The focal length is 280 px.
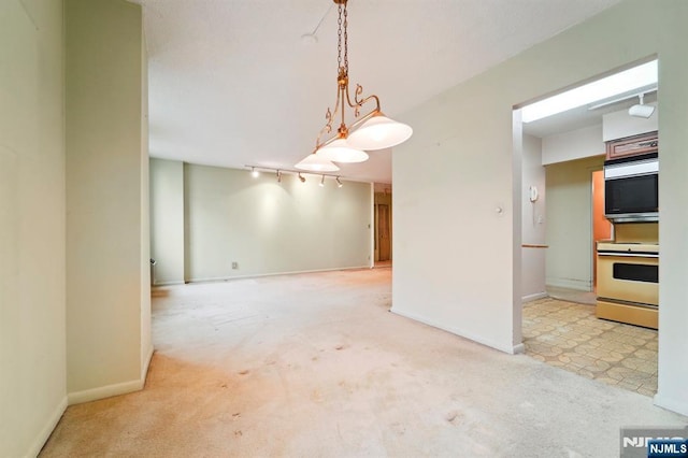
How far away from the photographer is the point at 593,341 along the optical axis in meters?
2.96

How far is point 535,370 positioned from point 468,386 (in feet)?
2.34

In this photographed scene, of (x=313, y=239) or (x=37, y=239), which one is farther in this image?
(x=313, y=239)

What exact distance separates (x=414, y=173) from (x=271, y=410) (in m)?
3.06

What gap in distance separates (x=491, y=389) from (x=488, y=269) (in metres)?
1.18

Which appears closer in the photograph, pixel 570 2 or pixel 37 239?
pixel 37 239

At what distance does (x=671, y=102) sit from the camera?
5.98 feet

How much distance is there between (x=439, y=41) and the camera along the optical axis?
240 cm

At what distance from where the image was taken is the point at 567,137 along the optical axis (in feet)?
15.4

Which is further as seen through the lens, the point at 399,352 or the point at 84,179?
the point at 399,352

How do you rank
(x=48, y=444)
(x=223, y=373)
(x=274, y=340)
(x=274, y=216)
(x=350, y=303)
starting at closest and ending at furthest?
(x=48, y=444)
(x=223, y=373)
(x=274, y=340)
(x=350, y=303)
(x=274, y=216)

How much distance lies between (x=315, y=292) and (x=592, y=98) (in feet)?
16.1

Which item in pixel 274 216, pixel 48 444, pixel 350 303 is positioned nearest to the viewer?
pixel 48 444

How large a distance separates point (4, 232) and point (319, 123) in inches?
143

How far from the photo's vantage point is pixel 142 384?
6.93 ft

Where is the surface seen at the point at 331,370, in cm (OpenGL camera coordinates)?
(-10, -118, -237)

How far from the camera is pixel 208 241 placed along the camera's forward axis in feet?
22.1

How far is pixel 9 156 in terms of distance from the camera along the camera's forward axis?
4.31ft

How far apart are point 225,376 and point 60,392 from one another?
986mm

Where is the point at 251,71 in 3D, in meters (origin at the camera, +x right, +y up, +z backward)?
(-0.94, 1.59, -2.88)

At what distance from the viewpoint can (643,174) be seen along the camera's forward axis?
3447 mm

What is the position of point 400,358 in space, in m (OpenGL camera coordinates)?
(0.51, -1.18, -2.59)

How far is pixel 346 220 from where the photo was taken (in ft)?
28.3
